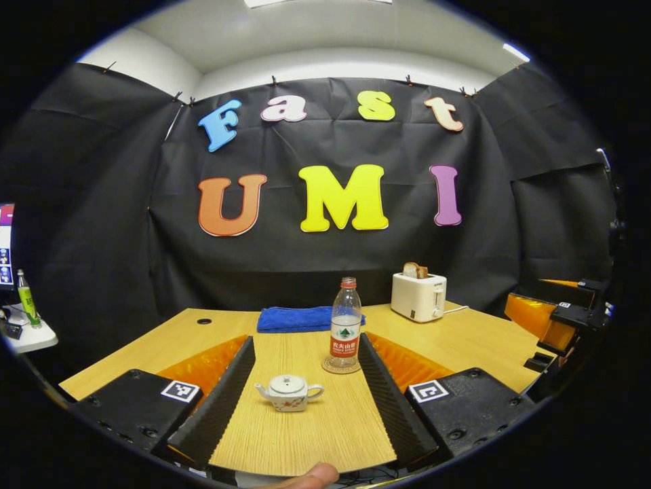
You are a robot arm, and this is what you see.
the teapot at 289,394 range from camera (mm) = 217
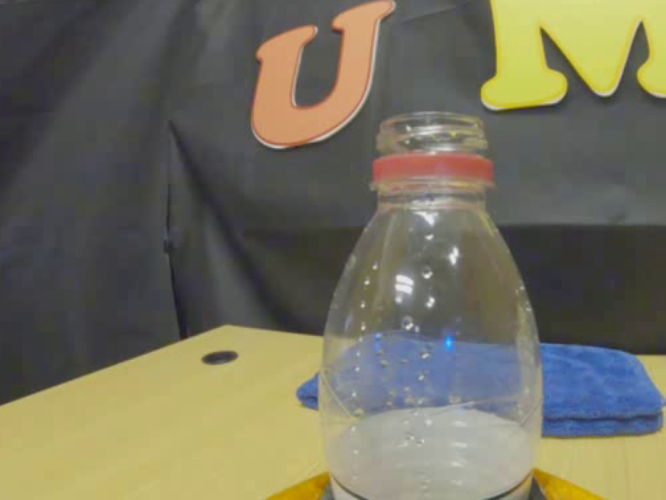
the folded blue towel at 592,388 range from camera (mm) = 302
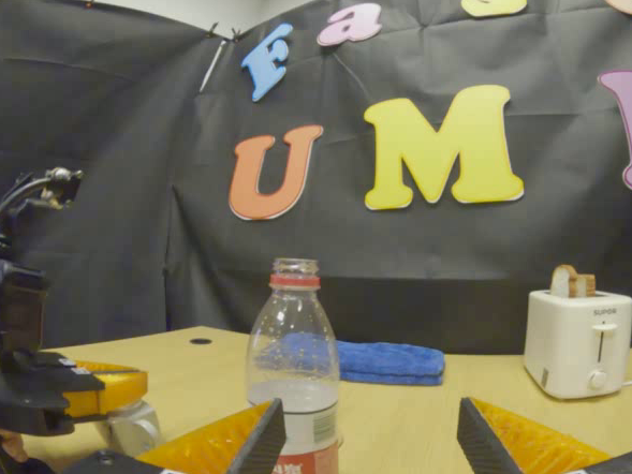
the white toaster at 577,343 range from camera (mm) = 341
